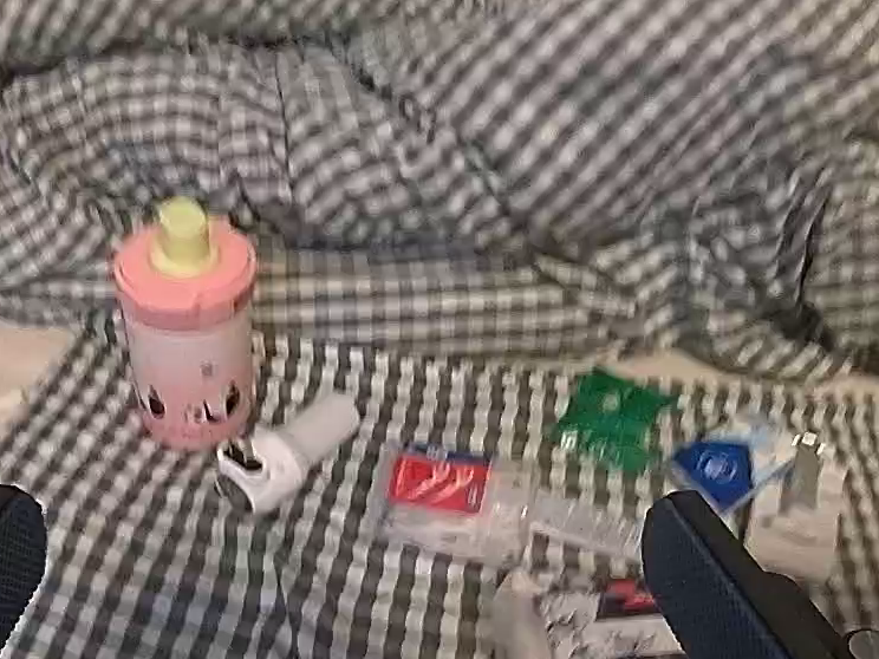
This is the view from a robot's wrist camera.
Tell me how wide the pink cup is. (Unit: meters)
0.074m

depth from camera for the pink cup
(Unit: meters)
0.403m

